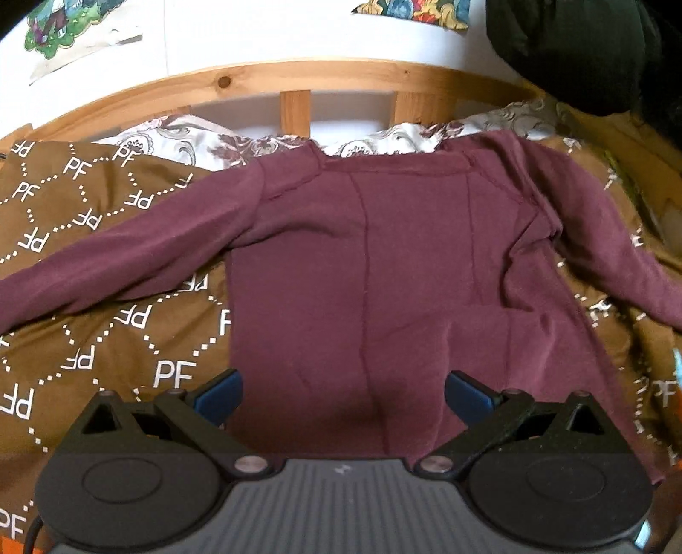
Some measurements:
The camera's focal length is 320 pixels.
Which is the far one, pixel (382,414) or the wooden bed rail seen at (298,76)? Tell me briefly.

The wooden bed rail seen at (298,76) lies farther out.

In this picture, how far from the camera is the brown patterned bedspread seen at (106,332) (centimeters)? Tell me briefly.

Somewhere near 23.5 cm.

Find the distance between pixel (364,362) and the camera. Report lengths in centimeters. Tell me briefly.

The camera is 27.0 cm from pixel (364,362).

how far the wooden bed rail seen at (298,76) from pixel (382,414)
Report lengths in centimeters. Tell me briefly.

Roughly 50.9 cm in a straight line.

What's the camera depth reading for pixel (88,220) (centimeters)? Tell me briefly.

That's 26.6 cm.

Let me know the depth of pixel (531,232). Report lengths in centimeters. Tell me briefly.

It's roughly 35.0 cm from the lens.

How far from the brown patterned bedspread seen at (106,332) is pixel (88,220) (centimeters)? Tell me briefly.

Around 14.2 cm.

Is distance camera to pixel (233,154) smaller than 56 cm? Write 1 for yes and 0 for no.

1

